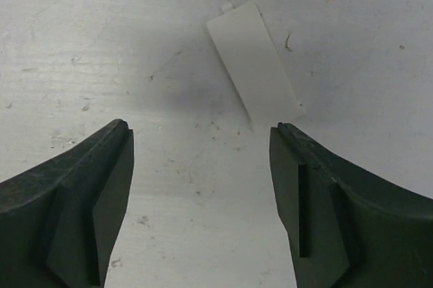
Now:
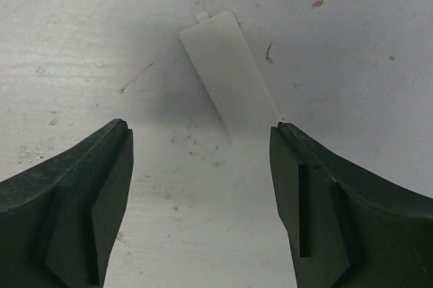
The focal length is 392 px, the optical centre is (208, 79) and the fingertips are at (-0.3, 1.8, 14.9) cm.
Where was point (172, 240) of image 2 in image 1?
[195, 225]
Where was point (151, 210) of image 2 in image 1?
[175, 194]
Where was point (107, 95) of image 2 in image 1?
[137, 82]
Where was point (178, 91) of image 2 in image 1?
[202, 78]
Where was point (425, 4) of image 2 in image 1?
out of view
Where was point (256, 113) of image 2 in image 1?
[276, 100]
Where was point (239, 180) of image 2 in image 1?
[259, 165]
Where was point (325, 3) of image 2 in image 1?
out of view
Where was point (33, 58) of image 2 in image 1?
[70, 47]
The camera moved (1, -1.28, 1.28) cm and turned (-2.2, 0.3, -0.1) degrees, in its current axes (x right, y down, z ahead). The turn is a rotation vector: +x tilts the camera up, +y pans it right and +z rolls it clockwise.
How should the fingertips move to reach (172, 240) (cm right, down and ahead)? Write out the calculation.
Same point in image 1: (195, 225)
Lens distortion: small
Corrected for the turn = (195, 225) rotated by (2.2, -0.3, 0.1) degrees = (193, 208)
Parallax in y = 208 - 240 = -32 px
Pixels from centre = 208 - 79 = 129 px
Depth = (focal length × move down - pixels from centre × move ahead) / parallax = (392 × (-1.28) - 129 × 1.28) / (-32) = (-501.76 - 165.12) / (-32) = -666.88 / (-32) = 20.8 cm
Right of the camera ≈ -1.9 cm
Down from the camera ≈ 8.7 cm
Offset = (right, down, depth) - fingertips = (-1.9, 8.7, 20.8) - (-0.3, 1.8, 14.9) = (-1.6, 6.9, 5.9) cm
Between the fingers? no
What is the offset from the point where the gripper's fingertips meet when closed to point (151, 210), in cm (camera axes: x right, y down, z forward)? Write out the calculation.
Same point in image 1: (175, 194)
Lens distortion: small
Corrected for the turn = (175, 194) rotated by (2.2, -0.3, 0.1) degrees = (173, 178)
Parallax in y = 178 - 210 = -32 px
Pixels from centre = 178 - 79 = 99 px
Depth = (focal length × move down - pixels from centre × move ahead) / parallax = (392 × (-1.28) - 99 × 1.28) / (-32) = (-501.76 - 126.72) / (-32) = -628.48 / (-32) = 19.6 cm
Right of the camera = (x - centre x) × depth / focal length = (151 - 208) × 19.6 / 392 = -2.9 cm
Down from the camera = (y - centre y) × depth / focal length = (210 - 79) × 19.6 / 392 = 6.6 cm
Offset = (right, down, depth) - fingertips = (-2.9, 6.6, 19.6) - (-0.3, 1.8, 14.9) = (-2.6, 4.8, 4.7) cm
Between the fingers? no
